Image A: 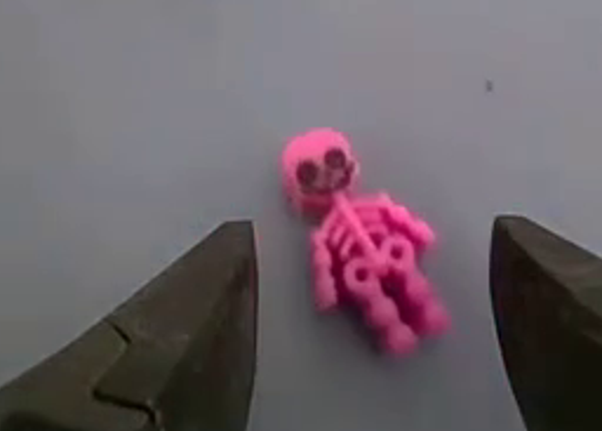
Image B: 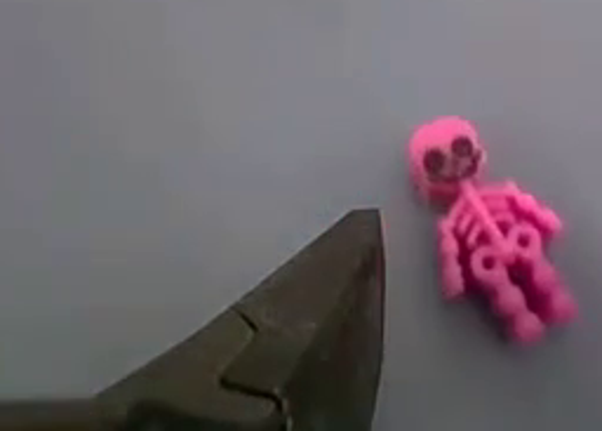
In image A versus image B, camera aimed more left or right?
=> right
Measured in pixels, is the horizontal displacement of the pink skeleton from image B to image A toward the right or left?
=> left
